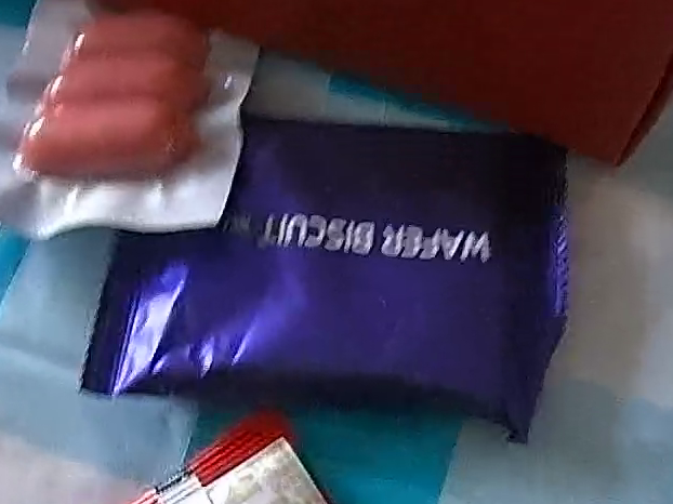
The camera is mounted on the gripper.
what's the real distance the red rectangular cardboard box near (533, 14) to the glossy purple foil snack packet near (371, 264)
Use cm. In the real scene, the red rectangular cardboard box near (533, 14) and the glossy purple foil snack packet near (371, 264) are separated by 6.4 centimetres, point to point.
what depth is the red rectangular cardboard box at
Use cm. From where the picture was taken, the red rectangular cardboard box is about 14.6 centimetres away.
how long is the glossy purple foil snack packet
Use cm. Judging from the image, the glossy purple foil snack packet is about 10.1 centimetres long.
